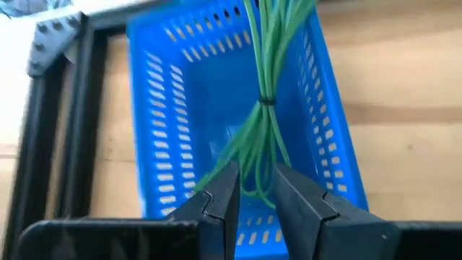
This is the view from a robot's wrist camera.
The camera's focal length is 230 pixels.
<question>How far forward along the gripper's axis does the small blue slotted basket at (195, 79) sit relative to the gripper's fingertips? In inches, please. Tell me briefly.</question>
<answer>Approximately 4.1in.</answer>
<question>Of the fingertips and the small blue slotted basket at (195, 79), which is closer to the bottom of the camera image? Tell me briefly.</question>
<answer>The fingertips are closer to the bottom edge than the small blue slotted basket at (195, 79).</answer>
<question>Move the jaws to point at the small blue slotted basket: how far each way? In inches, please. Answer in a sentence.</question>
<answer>You'd go 1.7in to the left and 1.2in up.</answer>
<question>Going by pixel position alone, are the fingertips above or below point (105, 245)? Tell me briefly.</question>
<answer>In the picture, the fingertips are above point (105, 245).</answer>
